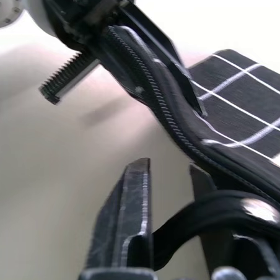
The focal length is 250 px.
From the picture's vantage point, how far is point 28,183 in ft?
0.540

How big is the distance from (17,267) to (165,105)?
0.409 ft

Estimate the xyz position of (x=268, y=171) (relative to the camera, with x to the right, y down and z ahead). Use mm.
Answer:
(39, 10, 73)

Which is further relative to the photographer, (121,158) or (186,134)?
(121,158)

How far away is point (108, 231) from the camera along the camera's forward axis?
0.199 ft

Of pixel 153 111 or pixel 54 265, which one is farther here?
pixel 54 265

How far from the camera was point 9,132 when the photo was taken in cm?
19.2

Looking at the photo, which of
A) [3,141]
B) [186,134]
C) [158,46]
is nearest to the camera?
[186,134]

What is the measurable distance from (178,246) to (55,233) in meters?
0.099

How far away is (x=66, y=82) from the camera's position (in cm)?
15.1

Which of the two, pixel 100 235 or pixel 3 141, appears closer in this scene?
pixel 100 235

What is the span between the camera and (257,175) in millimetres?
72

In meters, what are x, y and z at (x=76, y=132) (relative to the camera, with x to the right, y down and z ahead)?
(-0.045, -0.005, 0.175)

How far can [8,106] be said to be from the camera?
207mm

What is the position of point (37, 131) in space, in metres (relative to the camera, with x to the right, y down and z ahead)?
(-0.076, -0.007, 0.186)

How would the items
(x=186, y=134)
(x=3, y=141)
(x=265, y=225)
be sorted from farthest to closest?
(x=3, y=141) → (x=186, y=134) → (x=265, y=225)

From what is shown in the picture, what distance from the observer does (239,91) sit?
5.43 inches

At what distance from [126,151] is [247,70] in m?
0.093

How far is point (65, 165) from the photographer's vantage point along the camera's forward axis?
164mm

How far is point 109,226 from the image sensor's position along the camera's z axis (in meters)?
0.062

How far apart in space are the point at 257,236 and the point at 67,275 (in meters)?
0.108

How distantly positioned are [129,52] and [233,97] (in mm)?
66

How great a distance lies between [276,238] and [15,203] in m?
0.153
